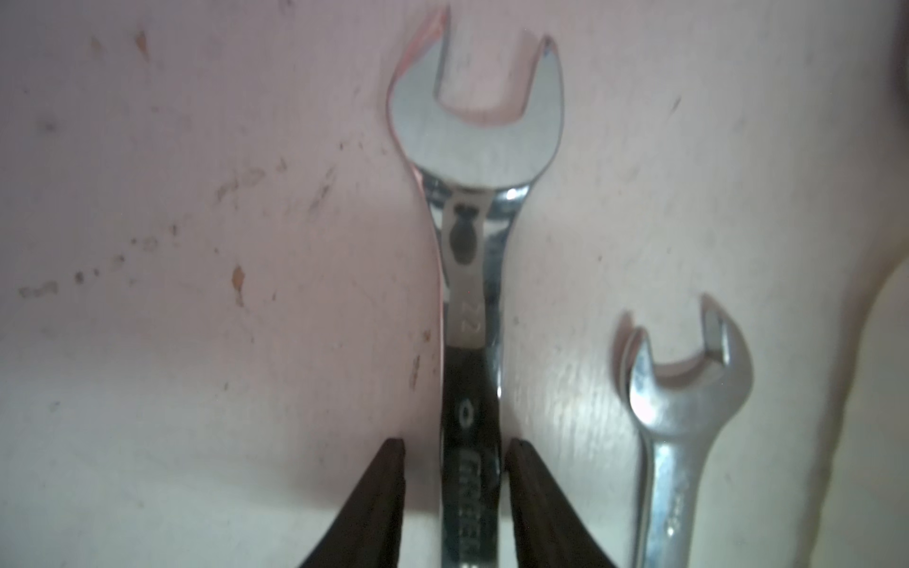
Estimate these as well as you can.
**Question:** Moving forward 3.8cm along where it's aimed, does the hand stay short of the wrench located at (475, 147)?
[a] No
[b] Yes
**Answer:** a

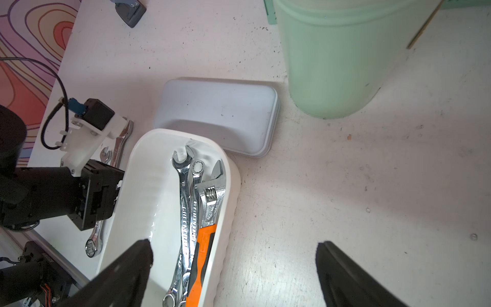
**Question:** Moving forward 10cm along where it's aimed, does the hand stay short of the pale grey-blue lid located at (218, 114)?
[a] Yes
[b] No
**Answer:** a

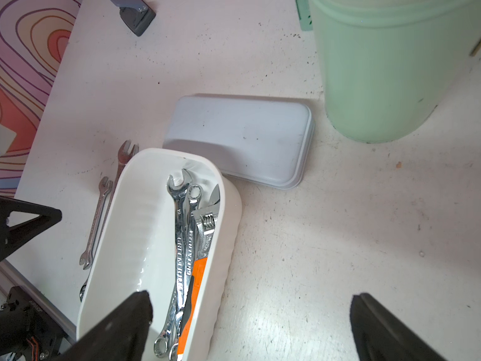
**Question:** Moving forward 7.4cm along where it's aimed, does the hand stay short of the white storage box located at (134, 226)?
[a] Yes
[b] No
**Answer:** a

